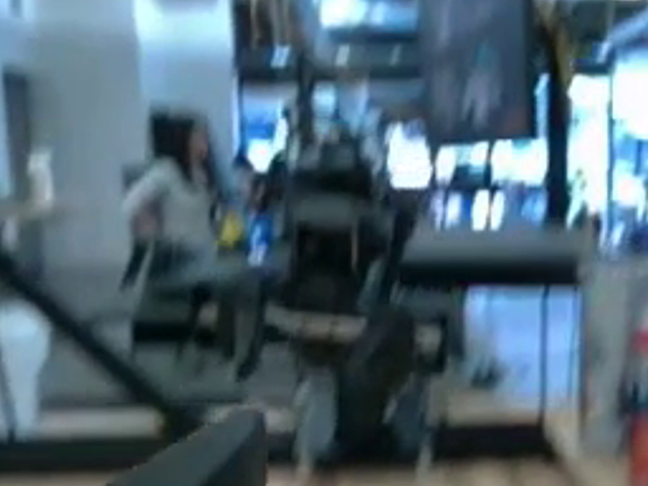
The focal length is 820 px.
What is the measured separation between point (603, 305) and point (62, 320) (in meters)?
0.459

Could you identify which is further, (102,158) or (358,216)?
(102,158)

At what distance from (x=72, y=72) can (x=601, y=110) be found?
9.587ft

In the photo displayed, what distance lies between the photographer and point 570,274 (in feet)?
3.751

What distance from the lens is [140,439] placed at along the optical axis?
0.795 metres

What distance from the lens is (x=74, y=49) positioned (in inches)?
179.31

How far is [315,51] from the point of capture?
15.146 ft

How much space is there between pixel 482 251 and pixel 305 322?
2.135 feet

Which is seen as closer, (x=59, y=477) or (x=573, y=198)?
(x=59, y=477)

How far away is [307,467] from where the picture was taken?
0.733 m

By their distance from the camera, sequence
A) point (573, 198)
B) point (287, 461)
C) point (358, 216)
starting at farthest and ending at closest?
point (573, 198) > point (287, 461) > point (358, 216)

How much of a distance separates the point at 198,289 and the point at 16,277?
225 mm

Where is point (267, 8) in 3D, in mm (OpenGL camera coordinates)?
(-290, 1269, -4629)

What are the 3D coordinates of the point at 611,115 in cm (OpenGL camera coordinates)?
(168.0, 74.5, -466.9)

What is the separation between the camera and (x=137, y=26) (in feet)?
15.031

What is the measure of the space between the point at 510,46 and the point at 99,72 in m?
3.743

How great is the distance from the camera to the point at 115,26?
457.4 cm

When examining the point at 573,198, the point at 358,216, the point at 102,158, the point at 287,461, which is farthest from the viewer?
the point at 102,158

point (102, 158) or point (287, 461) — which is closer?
point (287, 461)

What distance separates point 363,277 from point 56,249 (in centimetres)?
412.7

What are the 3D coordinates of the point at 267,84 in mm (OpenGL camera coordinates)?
(-293, 862, -4645)

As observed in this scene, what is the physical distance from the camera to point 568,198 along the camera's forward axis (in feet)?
5.109

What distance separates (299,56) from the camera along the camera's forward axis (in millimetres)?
4635
